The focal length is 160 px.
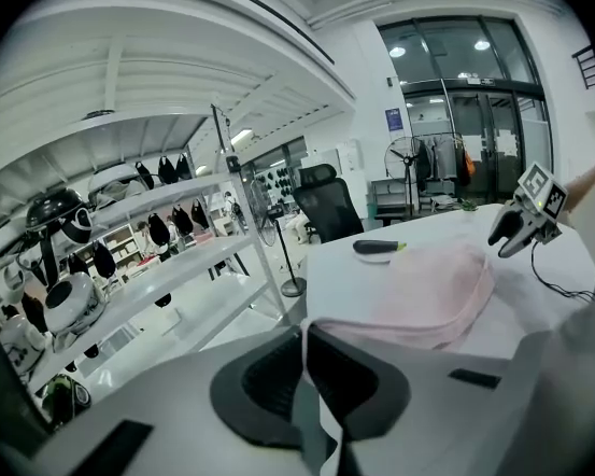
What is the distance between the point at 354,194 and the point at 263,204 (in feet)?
7.122

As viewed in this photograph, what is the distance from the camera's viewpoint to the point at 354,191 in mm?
3198

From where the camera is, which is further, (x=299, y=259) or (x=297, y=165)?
(x=297, y=165)

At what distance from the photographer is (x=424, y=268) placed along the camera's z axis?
0.332 m

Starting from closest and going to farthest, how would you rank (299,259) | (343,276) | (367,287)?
(367,287)
(343,276)
(299,259)

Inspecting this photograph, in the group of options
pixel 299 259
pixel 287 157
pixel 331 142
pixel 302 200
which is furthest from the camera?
pixel 287 157

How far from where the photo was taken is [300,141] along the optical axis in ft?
13.143

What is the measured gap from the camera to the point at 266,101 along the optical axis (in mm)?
2355

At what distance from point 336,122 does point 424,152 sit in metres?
1.937

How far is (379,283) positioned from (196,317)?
3.701 feet

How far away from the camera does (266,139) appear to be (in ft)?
13.598

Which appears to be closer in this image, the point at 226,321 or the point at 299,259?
the point at 226,321

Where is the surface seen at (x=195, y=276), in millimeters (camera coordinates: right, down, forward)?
(-533, 193, 751)

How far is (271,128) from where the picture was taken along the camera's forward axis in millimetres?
3623

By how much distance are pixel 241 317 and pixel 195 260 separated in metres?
0.928

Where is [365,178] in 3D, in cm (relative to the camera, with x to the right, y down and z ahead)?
(134.8, -121.2, 302.2)

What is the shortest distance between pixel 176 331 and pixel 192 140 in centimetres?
343.9

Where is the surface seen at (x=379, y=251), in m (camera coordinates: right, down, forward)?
(0.245, 0.039, 0.453)

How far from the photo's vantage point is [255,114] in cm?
269.6

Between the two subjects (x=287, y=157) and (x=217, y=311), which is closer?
(x=217, y=311)

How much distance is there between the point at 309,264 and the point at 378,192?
3.325 meters

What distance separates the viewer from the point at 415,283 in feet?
0.985

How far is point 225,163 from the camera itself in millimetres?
865
